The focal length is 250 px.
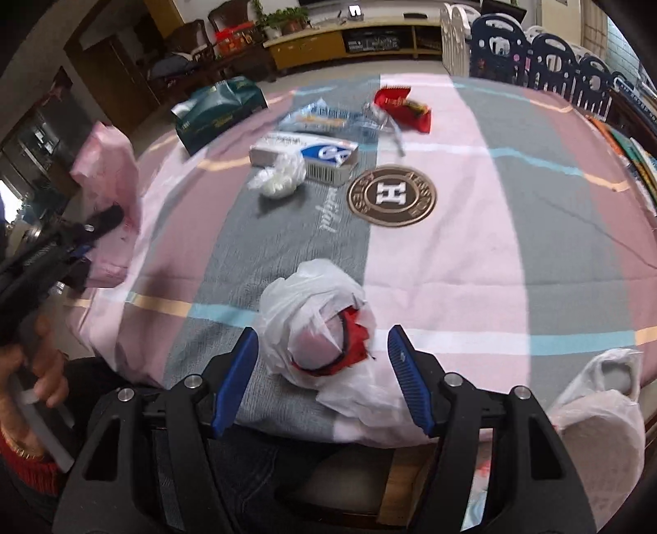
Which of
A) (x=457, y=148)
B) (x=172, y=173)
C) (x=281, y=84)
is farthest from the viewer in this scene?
(x=281, y=84)

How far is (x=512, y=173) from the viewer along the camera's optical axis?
0.198m

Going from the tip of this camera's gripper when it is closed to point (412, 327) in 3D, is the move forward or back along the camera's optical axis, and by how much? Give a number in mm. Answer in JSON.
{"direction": "forward", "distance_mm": 30}

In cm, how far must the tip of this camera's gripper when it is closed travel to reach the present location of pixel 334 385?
4.6

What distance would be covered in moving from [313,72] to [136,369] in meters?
2.282

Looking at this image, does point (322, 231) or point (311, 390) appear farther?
point (322, 231)

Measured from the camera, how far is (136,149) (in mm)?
2149

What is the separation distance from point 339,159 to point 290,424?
9.01 inches

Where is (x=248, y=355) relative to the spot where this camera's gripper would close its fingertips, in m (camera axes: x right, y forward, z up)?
(-0.035, -0.027, -0.002)

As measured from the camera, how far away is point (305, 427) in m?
0.143

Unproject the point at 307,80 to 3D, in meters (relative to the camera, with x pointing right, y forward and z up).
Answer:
(-0.143, 1.597, 1.466)

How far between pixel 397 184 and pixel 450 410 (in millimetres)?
204

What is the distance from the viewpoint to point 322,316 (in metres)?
0.126

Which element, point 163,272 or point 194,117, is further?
point 194,117

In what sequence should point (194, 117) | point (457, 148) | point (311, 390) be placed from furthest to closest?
1. point (194, 117)
2. point (457, 148)
3. point (311, 390)

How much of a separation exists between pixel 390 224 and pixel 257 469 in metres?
0.229

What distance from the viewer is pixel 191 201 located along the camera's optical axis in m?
0.291

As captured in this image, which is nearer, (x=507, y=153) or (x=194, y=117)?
(x=507, y=153)

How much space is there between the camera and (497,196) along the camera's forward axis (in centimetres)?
19.0

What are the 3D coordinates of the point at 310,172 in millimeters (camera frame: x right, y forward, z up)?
(-15, 246, 96)

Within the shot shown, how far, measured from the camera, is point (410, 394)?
0.085 meters

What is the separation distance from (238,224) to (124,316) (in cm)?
18.3

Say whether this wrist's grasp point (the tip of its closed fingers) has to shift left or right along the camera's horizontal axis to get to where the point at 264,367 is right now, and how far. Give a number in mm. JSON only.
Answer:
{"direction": "left", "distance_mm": 45}

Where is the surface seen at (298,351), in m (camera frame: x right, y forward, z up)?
(-0.014, 0.124, -0.044)

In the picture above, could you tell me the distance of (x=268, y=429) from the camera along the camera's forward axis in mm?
153

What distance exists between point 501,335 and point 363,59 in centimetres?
240.0

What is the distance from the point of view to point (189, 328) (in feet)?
0.649
